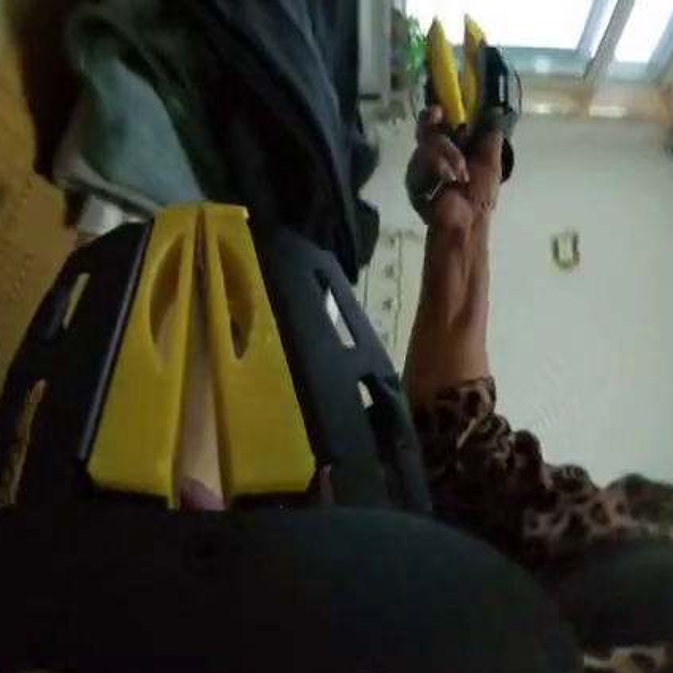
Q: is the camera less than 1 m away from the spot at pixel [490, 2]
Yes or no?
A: No
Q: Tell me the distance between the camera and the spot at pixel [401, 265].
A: 2.94 m
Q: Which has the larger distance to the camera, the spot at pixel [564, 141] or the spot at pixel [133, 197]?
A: The spot at pixel [564, 141]
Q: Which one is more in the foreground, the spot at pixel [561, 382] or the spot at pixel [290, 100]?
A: The spot at pixel [290, 100]
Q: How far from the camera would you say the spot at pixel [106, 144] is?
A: 0.22 m
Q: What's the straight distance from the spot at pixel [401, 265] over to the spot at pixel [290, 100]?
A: 2.75 m
